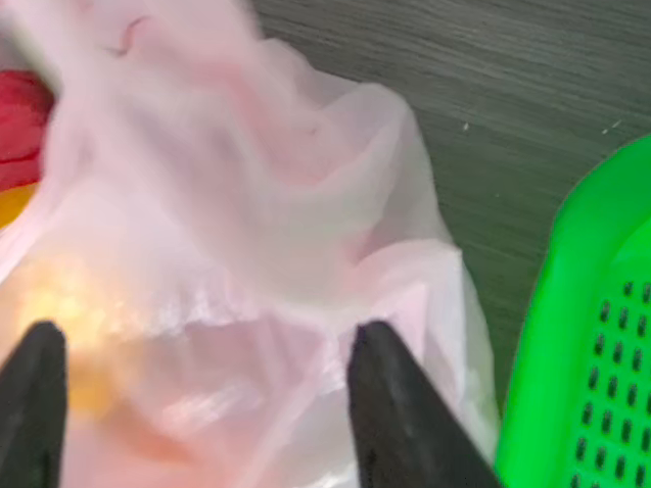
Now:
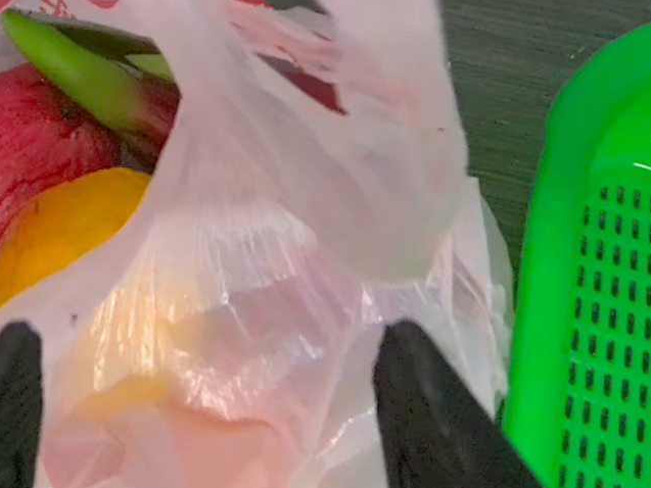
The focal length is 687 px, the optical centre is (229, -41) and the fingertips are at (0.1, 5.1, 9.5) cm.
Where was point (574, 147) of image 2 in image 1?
[592, 240]
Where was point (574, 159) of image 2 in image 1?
[591, 253]
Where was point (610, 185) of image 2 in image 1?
[636, 280]
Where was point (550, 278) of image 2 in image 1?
[547, 375]
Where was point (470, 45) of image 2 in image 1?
[490, 108]
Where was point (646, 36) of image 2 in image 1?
out of view
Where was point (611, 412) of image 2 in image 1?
out of view
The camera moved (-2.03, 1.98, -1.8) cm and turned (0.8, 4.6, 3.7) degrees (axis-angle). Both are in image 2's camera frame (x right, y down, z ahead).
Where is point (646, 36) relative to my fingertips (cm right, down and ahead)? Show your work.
In image 1: out of view, so can't triangulate
Estimated depth ≈ 22.4 cm
Right of the camera ≈ 13.7 cm
Down from the camera ≈ 2.3 cm
From the fingertips = (right, down, depth) − fingertips = (13.7, 2.3, 22.4) − (0.1, 5.1, 9.5) = (13.6, -2.8, 12.9) cm
If I closed now, would that point be between the fingertips? no
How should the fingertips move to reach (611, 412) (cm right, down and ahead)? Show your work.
In image 1: out of view, so can't triangulate
Estimated depth ≈ 27.0 cm
Right of the camera ≈ 15.1 cm
Down from the camera ≈ 16.7 cm
From the fingertips = (right, down, depth) − fingertips = (15.1, 16.7, 27.0) − (0.1, 5.1, 9.5) = (15.0, 11.6, 17.5) cm
If I closed now, would that point be between the fingertips? no
